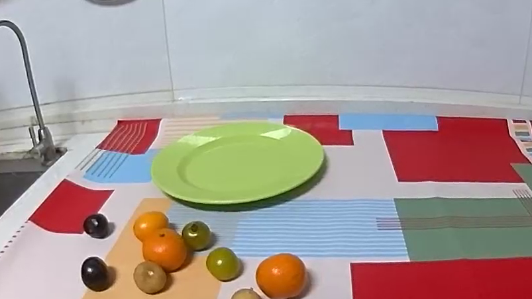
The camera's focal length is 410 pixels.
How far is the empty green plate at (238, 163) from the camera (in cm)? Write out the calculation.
True size ≈ 21.7 cm
Edge pixels: (151, 178), (324, 150)
Size in the image = √((324 - 151)² + (178 - 150)²) = 175 px
Depth = focal length · true size / size in the image = 410 · 21.7 / 175 = 50.8 cm
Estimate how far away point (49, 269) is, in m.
0.341
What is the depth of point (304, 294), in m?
0.327
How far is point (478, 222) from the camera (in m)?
0.412
